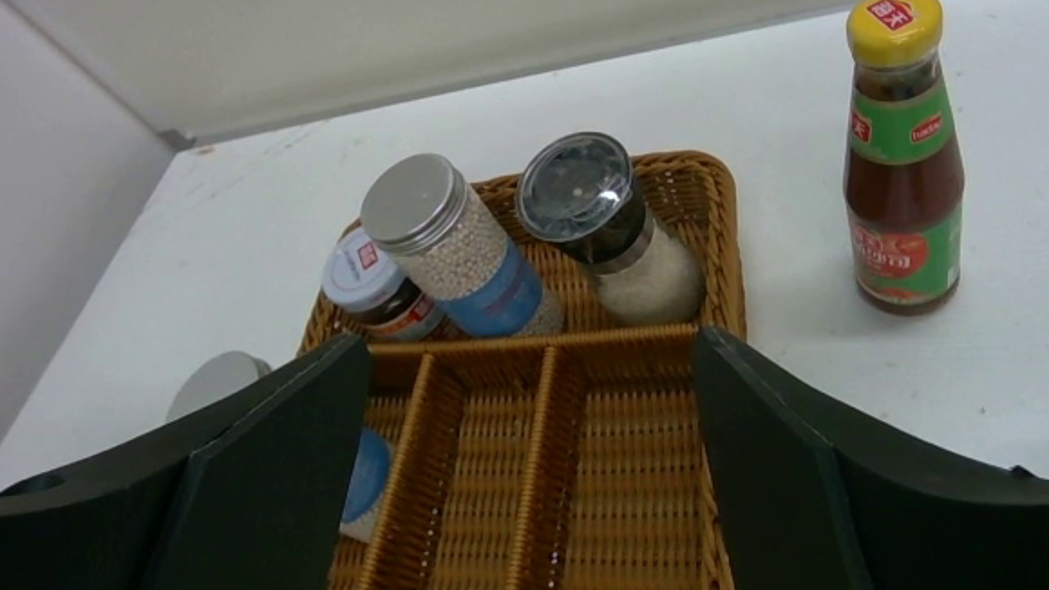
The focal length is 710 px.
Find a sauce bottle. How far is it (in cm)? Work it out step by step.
Location: (905, 167)
Opposite edges: (849, 152), (959, 152)
Size in the image = 959 - 849 = 110 px
Physical size: about 4.5 cm
Distance from the camera = focal length * physical size / size in the image = 710 * 4.5 / 110 = 29.0 cm
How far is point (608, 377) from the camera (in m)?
0.424
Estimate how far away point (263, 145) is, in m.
0.784
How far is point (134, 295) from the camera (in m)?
0.719
